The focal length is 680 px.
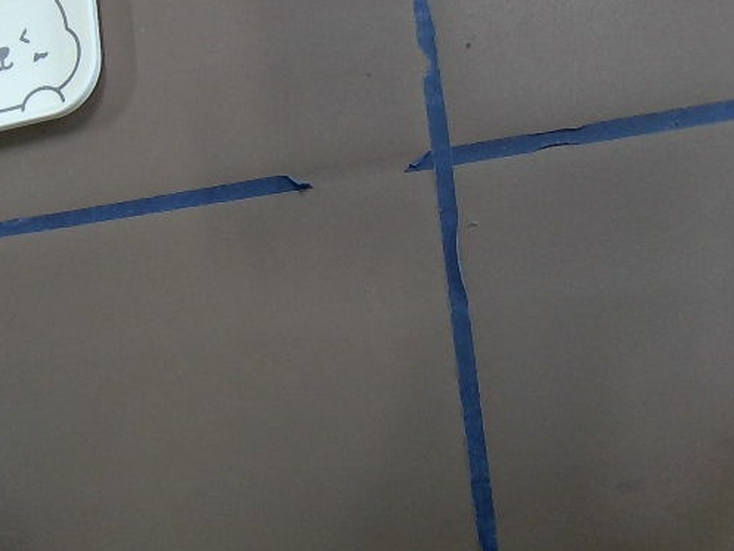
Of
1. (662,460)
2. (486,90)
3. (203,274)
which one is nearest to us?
(662,460)

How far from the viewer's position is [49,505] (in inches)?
15.77

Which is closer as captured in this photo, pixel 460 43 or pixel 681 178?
pixel 681 178

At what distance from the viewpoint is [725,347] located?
329 mm

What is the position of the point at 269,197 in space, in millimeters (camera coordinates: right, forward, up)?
(-55, 381, 44)

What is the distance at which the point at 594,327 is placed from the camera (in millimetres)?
342

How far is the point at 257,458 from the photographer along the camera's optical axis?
1.232 feet

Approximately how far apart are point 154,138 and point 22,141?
0.091m

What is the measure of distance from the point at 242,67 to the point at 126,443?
0.745ft

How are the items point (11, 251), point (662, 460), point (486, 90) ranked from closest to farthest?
point (662, 460)
point (486, 90)
point (11, 251)

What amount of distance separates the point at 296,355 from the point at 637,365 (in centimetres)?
17.3

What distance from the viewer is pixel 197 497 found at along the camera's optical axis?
0.382 m

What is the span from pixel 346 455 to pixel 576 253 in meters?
0.158

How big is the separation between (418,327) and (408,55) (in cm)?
14.7

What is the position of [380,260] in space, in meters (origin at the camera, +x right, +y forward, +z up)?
(0.007, 0.366, 0.008)

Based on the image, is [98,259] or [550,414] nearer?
[550,414]

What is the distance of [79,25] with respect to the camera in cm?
41.0

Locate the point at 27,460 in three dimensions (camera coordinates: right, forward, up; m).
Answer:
(-0.203, 0.405, -0.110)

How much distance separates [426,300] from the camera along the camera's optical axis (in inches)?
14.17

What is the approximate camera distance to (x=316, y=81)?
1.238 feet

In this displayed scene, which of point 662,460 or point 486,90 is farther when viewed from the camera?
point 486,90

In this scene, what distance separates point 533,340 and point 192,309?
0.187 m

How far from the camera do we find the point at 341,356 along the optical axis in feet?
1.207
